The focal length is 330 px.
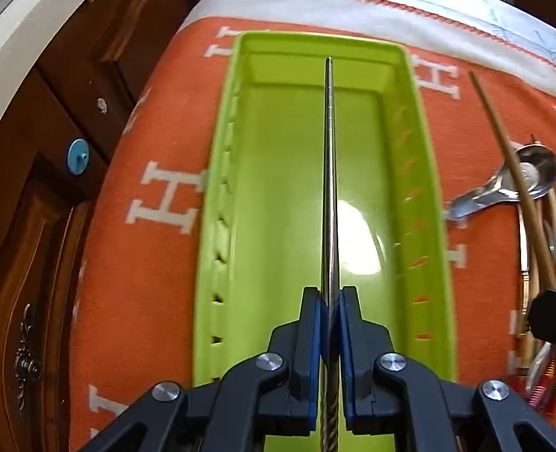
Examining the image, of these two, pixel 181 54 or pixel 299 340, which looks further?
pixel 181 54

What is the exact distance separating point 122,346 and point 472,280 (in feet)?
0.730

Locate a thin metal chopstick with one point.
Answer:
(331,173)

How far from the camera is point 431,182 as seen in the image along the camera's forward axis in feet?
0.523

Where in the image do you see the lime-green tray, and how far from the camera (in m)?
(217,200), 0.167 m

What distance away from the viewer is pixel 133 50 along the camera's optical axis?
35.5 cm

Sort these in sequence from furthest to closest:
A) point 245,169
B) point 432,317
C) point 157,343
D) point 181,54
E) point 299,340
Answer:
1. point 181,54
2. point 245,169
3. point 157,343
4. point 432,317
5. point 299,340

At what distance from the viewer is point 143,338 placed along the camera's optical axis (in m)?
0.175

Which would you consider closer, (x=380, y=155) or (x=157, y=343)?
(x=157, y=343)

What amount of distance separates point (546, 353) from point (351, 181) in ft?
0.605

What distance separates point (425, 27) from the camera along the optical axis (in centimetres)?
27.0

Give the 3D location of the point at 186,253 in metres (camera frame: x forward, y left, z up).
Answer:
(0.192, 0.055, -0.016)

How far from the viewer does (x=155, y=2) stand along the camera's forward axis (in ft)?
1.195

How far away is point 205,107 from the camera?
22.8 centimetres

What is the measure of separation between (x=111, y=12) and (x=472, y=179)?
1.303 ft

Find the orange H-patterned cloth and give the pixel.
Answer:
(163, 259)

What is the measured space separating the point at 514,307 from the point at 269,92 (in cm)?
23.5

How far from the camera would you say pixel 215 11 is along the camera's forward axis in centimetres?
27.2

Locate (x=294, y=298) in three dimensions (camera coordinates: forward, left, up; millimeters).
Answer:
(183, -9, -41)

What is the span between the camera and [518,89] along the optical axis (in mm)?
245
